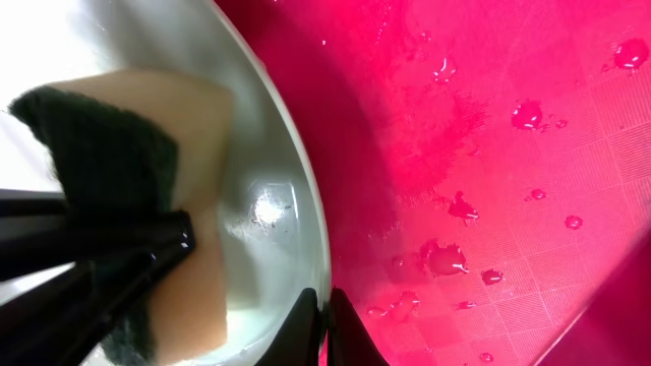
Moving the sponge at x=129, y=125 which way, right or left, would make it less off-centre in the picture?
Right
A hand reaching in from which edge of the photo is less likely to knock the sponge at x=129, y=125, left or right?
Right
